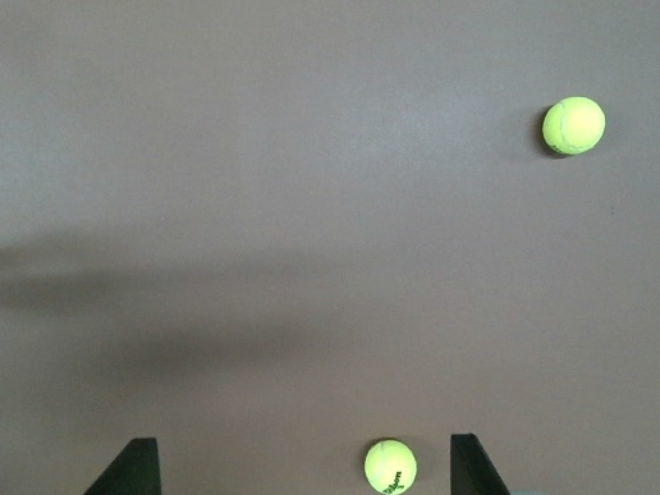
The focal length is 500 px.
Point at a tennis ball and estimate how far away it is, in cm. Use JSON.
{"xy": [574, 120], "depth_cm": 56.2}
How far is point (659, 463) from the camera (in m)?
0.692
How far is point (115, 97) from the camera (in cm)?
61.5
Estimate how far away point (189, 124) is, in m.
0.620
